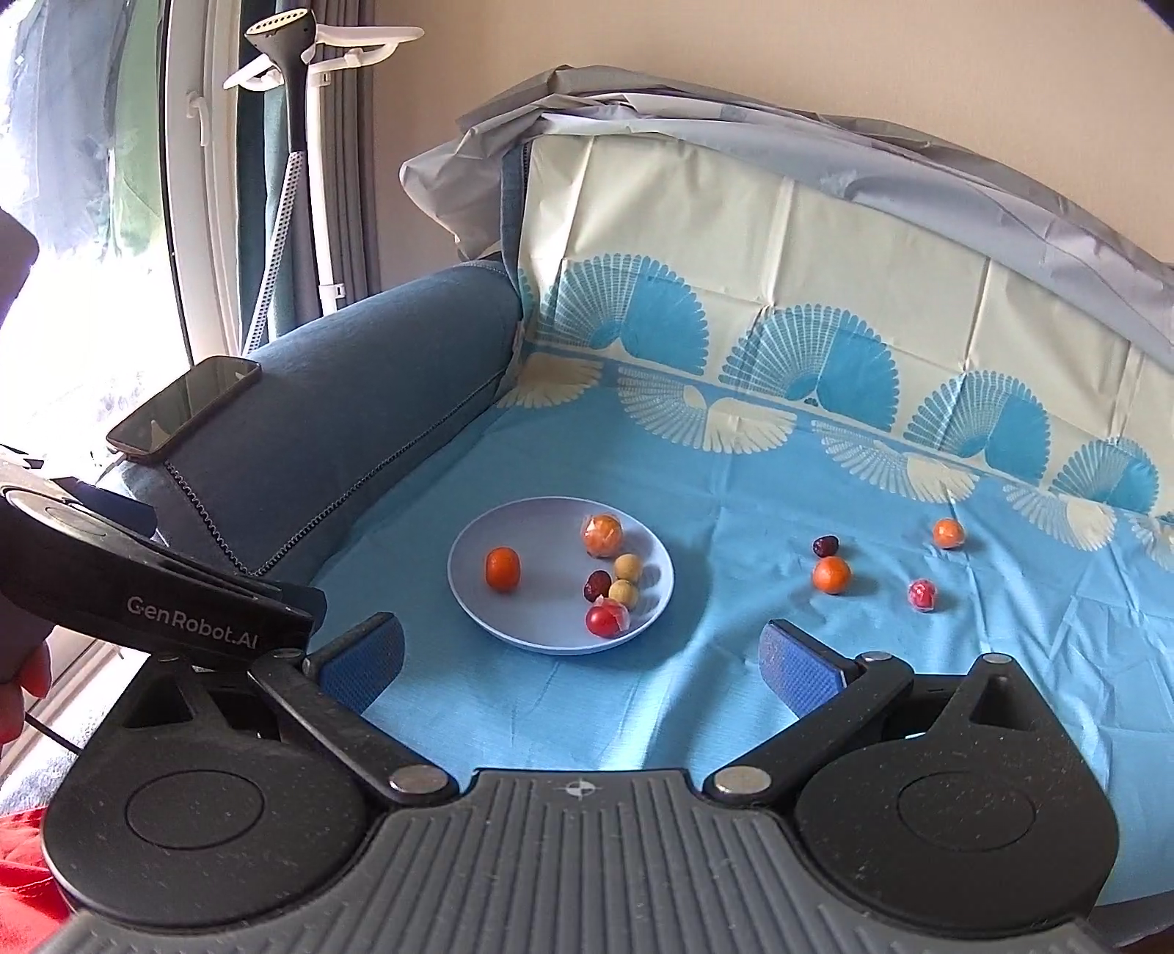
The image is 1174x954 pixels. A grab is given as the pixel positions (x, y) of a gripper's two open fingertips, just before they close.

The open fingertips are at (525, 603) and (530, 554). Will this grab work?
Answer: No

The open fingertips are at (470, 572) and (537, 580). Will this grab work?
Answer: Yes

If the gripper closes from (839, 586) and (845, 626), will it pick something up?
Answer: No

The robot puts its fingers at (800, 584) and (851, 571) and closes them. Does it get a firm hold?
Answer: Yes

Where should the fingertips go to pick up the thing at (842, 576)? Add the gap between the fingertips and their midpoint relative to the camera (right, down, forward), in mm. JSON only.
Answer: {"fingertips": [[790, 569], [866, 589]], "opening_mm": 79, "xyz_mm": [230, 82, 477]}

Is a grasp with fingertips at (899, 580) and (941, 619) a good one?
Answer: Yes

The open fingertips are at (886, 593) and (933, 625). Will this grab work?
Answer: No

